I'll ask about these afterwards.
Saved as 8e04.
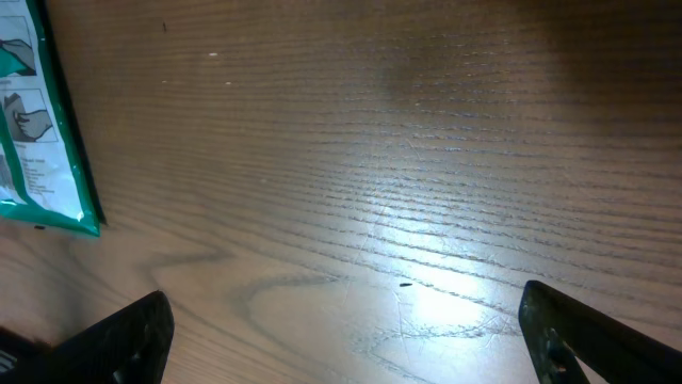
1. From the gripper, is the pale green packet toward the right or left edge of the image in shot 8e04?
left
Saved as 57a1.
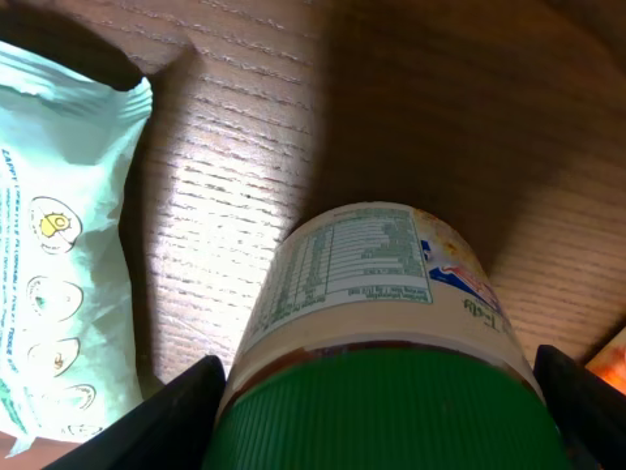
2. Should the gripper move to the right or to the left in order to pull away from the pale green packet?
right
